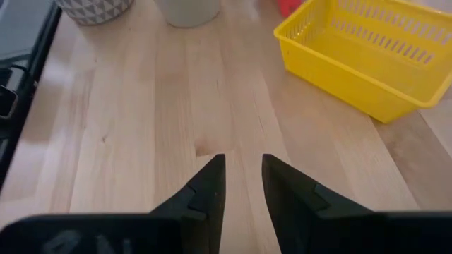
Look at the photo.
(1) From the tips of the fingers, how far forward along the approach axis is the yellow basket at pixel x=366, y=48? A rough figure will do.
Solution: Looks like 20 cm.
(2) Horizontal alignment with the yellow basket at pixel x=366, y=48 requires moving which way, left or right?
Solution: For the yellow basket at pixel x=366, y=48, it's right.
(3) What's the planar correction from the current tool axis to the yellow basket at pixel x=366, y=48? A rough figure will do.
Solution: Go 16 cm right and 5 cm up.
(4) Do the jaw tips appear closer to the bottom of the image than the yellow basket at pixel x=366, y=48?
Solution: Yes.
